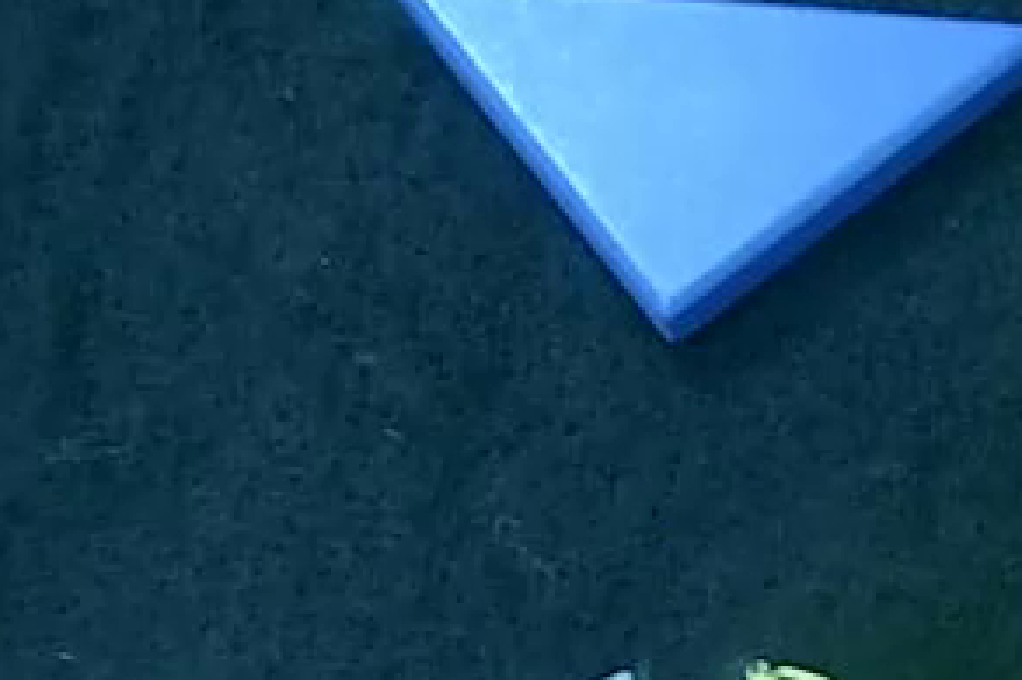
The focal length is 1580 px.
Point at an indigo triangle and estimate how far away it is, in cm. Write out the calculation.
Location: (713, 127)
Endpoints: (698, 328), (725, 1)
Size in pixels = √((725 - 698)² + (328 - 1)²) = 328 px
Actual size ≈ 3.2 cm
Distance = focal length × actual size / size in pixels = 1580 × 3.2 / 328 = 15.4 cm
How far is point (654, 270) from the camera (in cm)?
14.9
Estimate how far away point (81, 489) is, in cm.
15.8
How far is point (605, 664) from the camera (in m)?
0.149
